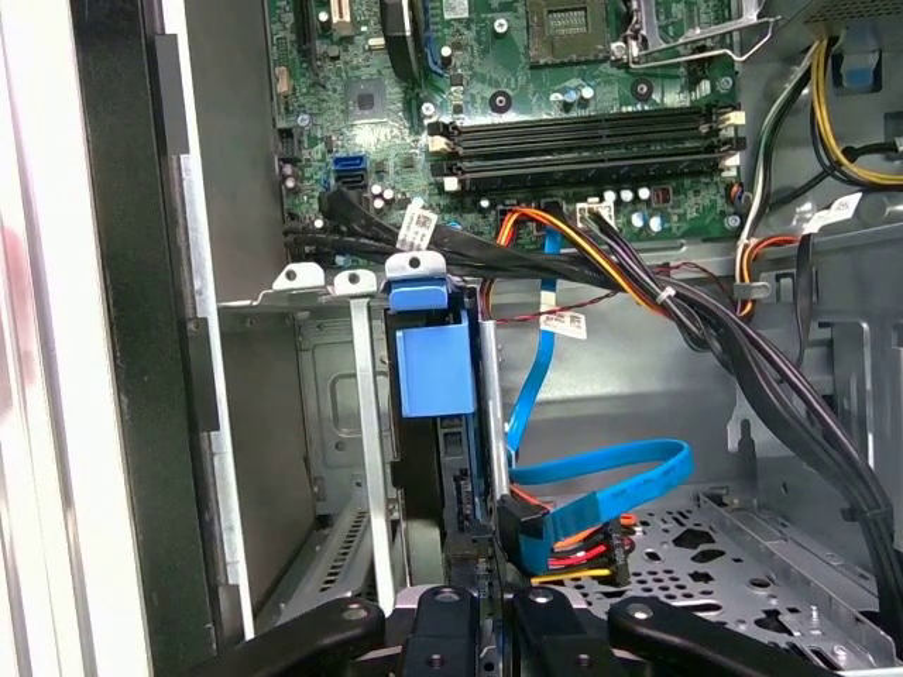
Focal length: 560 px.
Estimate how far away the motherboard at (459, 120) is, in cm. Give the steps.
Physical size ≈ 24.0 cm
Edge pixels: (275, 120), (741, 120)
Size in pixels = 741 - 275 = 466 px
Distance from the camera = focal length · physical size / size in pixels = 560 · 24.0 / 466 = 28.8 cm
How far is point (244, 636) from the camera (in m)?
0.159
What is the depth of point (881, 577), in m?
0.187
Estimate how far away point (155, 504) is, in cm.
15.1
